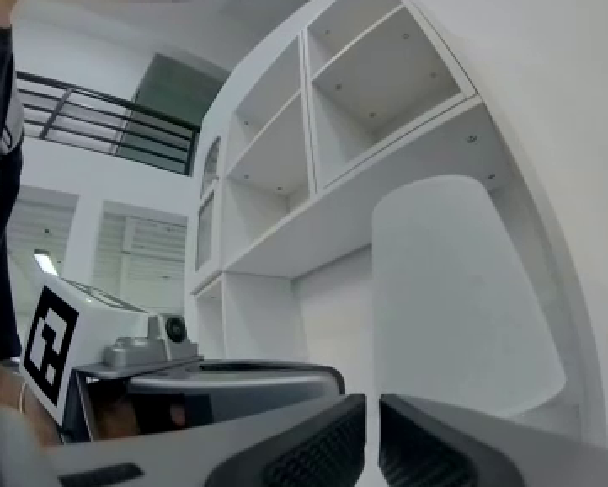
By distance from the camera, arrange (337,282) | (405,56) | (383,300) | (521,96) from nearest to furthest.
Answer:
1. (383,300)
2. (521,96)
3. (405,56)
4. (337,282)

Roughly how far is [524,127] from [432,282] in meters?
0.481

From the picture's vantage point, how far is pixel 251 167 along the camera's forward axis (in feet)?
2.685

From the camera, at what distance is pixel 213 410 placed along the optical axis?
0.092m

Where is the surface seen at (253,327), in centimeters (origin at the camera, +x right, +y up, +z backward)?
(-14.7, -23.2, -70.2)

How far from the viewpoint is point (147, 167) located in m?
2.507

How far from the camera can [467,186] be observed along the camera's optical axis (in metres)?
0.166

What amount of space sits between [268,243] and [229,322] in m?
0.257

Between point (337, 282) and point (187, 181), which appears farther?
point (187, 181)

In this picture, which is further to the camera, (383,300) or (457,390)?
(383,300)

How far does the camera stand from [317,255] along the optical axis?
67.2 centimetres

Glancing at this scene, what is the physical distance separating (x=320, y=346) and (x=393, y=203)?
2.016 ft

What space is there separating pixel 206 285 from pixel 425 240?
2.551 ft

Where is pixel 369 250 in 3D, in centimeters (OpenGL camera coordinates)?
(16.5, -1.6, -63.2)

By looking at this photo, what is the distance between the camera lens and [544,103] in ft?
1.101

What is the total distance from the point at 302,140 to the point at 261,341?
57.7cm

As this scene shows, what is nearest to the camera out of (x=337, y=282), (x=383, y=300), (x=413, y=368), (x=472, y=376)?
(x=472, y=376)

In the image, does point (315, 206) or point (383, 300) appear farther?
point (315, 206)

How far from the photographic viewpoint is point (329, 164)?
18.44 inches

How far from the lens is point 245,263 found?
0.682 metres

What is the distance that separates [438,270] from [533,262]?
0.350 meters

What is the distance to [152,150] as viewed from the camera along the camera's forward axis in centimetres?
286.8

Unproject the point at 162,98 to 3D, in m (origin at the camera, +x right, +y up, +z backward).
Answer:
(-2.068, 2.052, -3.378)
